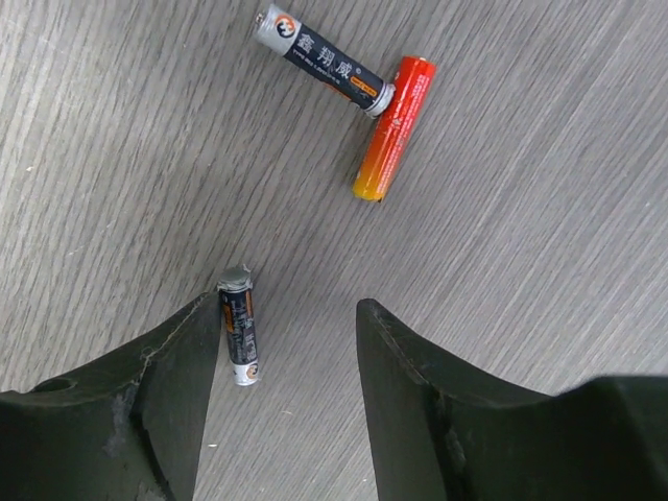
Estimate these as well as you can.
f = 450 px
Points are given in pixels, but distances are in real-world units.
How distant is pixel (x=15, y=221) from pixel (x=416, y=39)?

5.0in

How far into the scene is pixel (x=151, y=268), counting from the camera?

5.4in

How far away from the viewer does pixel (x=400, y=187) sit?

6.1in

